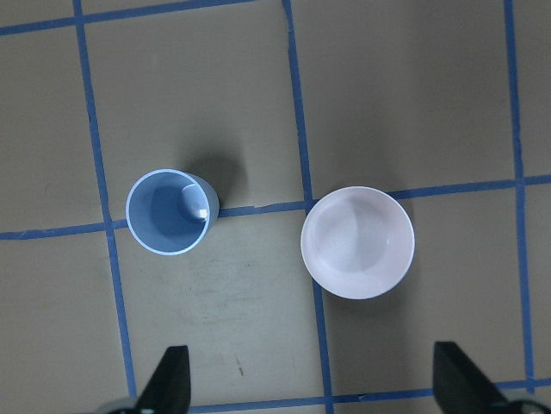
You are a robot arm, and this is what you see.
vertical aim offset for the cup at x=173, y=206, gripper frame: Up: 2.5 cm.
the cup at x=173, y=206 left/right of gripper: Left.
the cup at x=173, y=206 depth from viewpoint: 46.6 cm.
